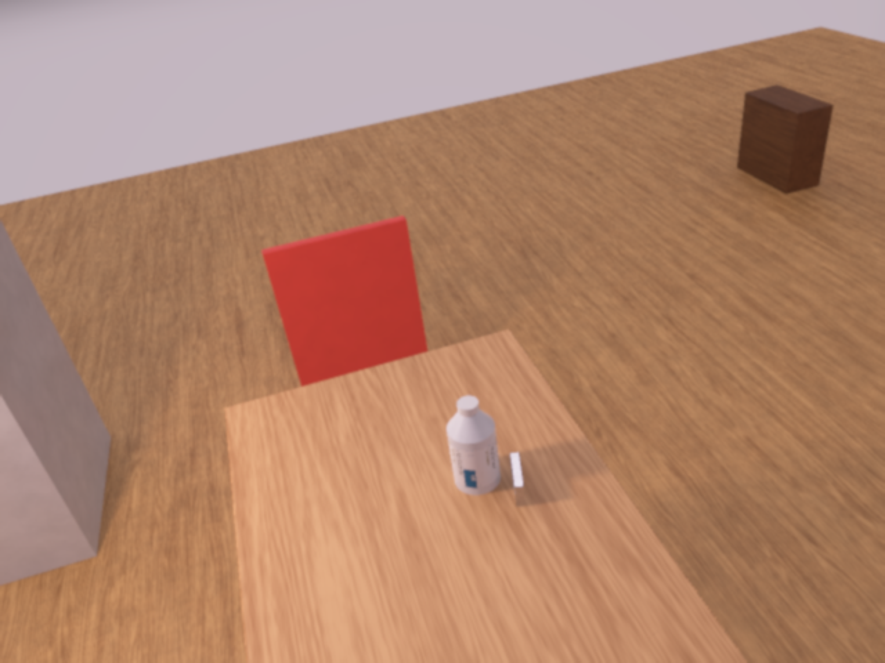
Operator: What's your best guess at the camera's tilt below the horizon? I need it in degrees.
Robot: 34°.
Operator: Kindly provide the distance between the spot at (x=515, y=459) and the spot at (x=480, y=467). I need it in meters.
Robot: 0.057 m.
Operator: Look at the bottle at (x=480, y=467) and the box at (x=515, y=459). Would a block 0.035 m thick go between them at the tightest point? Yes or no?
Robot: No.
